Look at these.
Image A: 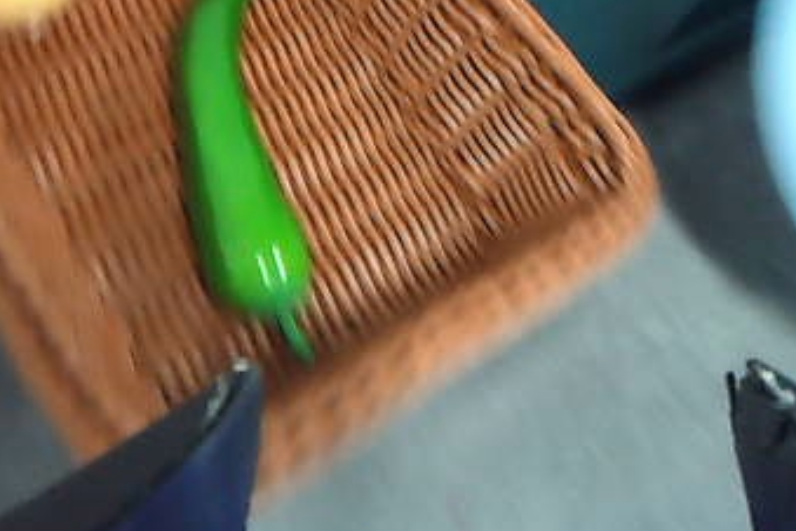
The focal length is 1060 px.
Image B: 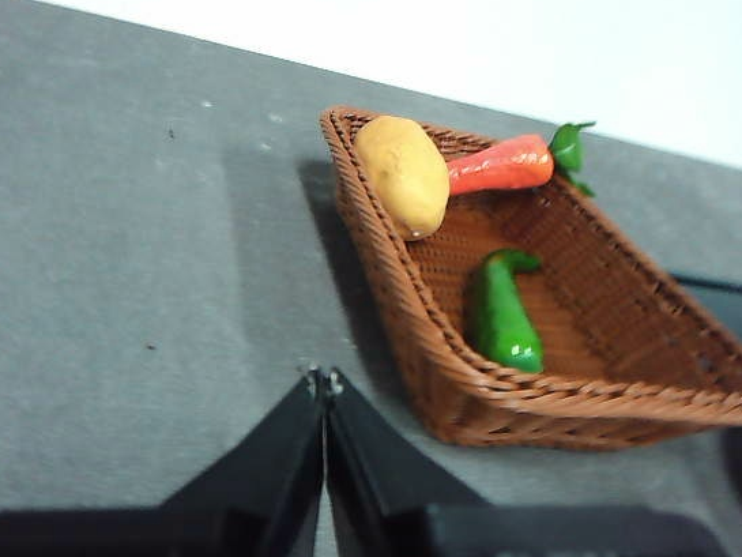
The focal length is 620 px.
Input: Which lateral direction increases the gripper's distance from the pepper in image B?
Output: left
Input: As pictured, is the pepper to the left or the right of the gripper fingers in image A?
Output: left
